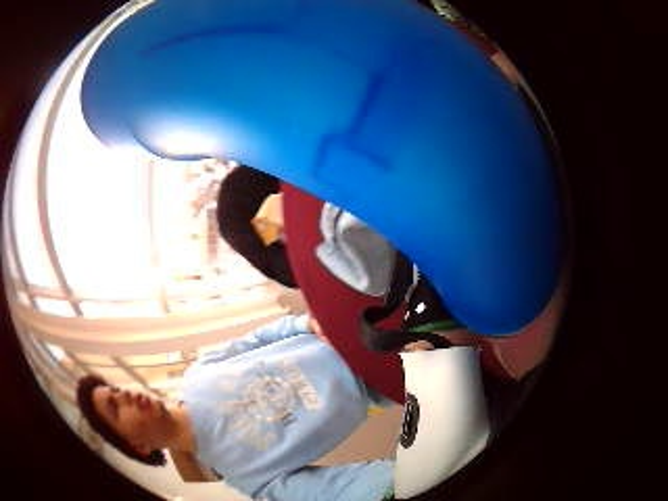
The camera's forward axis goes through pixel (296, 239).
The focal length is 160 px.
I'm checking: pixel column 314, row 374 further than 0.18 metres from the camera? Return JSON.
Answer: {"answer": true}
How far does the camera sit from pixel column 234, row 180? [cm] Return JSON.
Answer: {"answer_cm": 73.3}
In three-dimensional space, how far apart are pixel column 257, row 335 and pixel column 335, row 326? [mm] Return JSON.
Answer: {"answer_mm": 341}
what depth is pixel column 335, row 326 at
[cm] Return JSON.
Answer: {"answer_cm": 32.3}
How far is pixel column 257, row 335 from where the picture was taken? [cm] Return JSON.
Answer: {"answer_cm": 52.6}
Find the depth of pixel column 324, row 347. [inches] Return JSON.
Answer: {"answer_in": 16.1}
